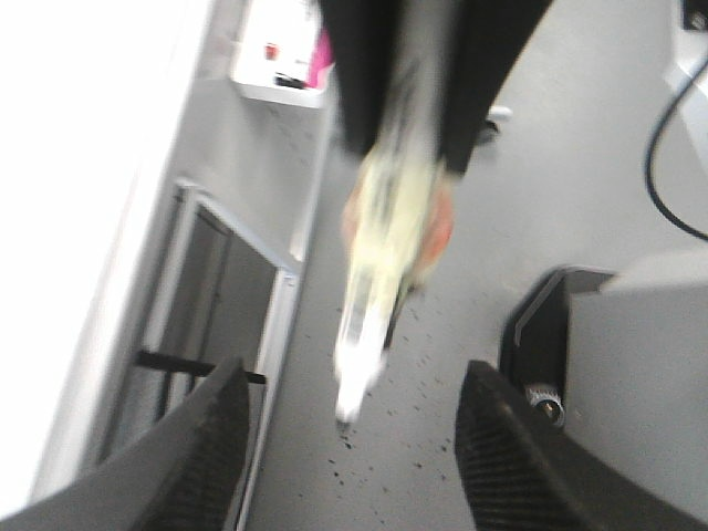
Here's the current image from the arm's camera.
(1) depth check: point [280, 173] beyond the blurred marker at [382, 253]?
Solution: yes
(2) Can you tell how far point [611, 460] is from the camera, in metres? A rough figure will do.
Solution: Its depth is about 0.68 metres.
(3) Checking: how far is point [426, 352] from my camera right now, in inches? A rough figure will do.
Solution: Its depth is about 42 inches.
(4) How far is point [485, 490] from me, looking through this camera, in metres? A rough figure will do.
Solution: Estimated at 0.10 metres.
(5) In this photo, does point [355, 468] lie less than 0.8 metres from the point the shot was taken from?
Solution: no
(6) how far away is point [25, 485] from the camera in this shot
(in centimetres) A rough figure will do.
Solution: Point [25, 485] sits about 27 centimetres away.
